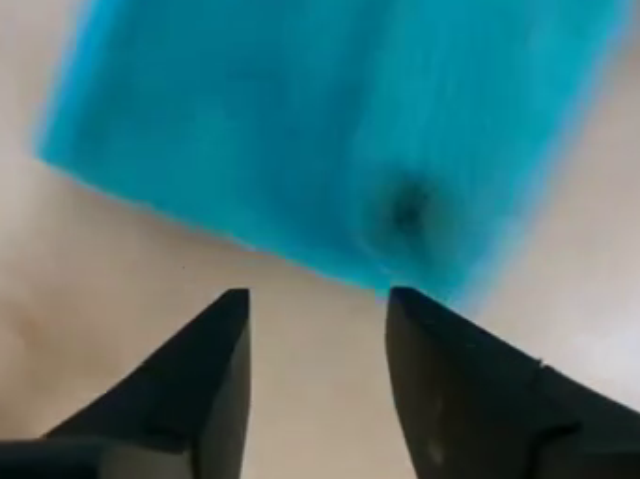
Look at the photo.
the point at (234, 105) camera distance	12.3 cm
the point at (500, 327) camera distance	14.6 cm
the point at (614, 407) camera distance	6.7 cm
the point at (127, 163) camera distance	11.9 cm
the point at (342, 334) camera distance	13.5 cm
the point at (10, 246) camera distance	11.4 cm
